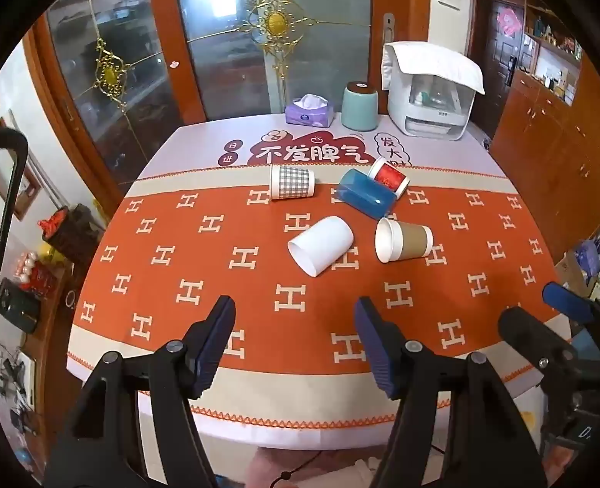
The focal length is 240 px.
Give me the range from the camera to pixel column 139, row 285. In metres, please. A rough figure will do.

Close to 0.39 metres.

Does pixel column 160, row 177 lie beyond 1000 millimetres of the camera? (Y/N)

N

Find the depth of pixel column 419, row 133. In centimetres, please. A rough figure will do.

Pixel column 419, row 133 sits about 63 centimetres away.

